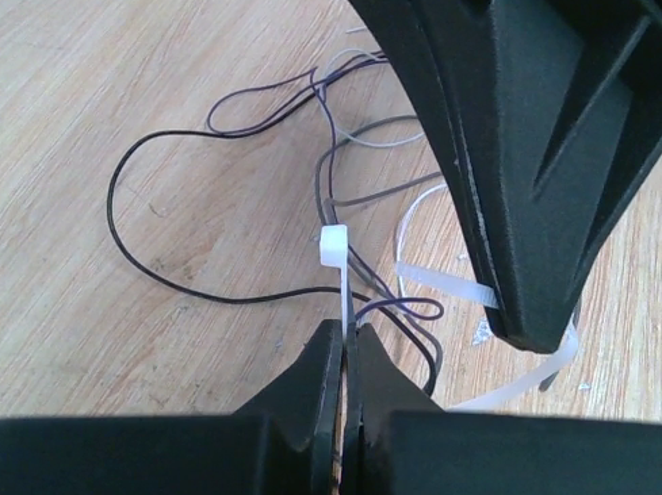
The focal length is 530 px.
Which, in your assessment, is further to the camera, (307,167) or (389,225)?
(307,167)

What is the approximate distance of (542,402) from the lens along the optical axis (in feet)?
0.78

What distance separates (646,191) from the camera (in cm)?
30.8

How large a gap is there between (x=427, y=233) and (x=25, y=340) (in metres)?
0.23

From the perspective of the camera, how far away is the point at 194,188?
34.1 cm

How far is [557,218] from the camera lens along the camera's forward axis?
0.408 ft

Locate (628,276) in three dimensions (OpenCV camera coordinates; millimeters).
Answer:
(157, 15, 274)

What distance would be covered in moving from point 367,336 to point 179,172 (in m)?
0.26

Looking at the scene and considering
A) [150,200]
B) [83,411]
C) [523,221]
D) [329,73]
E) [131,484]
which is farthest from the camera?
[329,73]

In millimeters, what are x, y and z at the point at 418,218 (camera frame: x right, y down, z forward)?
(52, -17, 310)

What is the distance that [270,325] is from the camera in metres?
0.28

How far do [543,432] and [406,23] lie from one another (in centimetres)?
11.4

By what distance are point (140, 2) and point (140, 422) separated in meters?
0.53

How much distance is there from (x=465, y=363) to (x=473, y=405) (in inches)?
0.86

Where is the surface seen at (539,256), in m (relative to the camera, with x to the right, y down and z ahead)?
(0.048, 0.002, 0.122)

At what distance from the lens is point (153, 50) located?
437mm

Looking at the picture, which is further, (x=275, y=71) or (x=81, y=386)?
(x=275, y=71)

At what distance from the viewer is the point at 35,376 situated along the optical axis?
269 mm

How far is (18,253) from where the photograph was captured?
320 millimetres

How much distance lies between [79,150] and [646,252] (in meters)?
0.36

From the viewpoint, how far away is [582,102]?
0.12 m

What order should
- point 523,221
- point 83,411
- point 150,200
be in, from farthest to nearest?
point 150,200 → point 83,411 → point 523,221
